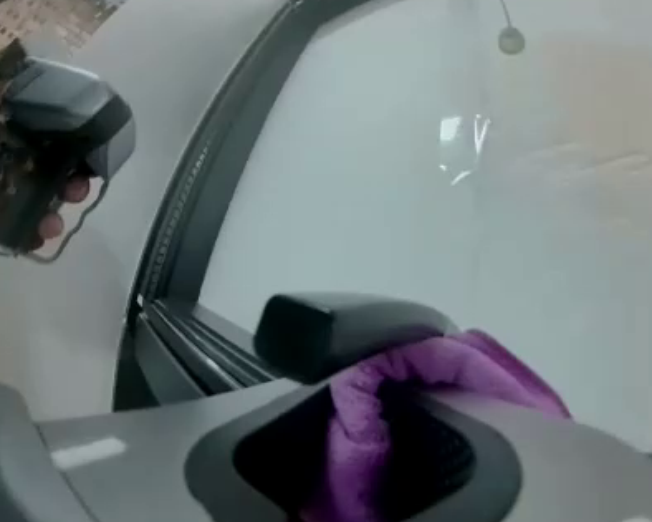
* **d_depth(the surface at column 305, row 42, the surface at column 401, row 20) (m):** 0.18
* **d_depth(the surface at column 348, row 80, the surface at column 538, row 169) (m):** 0.20
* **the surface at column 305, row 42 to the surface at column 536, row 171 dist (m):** 0.64
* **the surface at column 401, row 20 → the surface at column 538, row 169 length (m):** 0.40
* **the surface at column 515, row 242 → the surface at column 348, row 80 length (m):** 0.38
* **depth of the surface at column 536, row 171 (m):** 0.17
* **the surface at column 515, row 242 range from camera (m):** 0.17
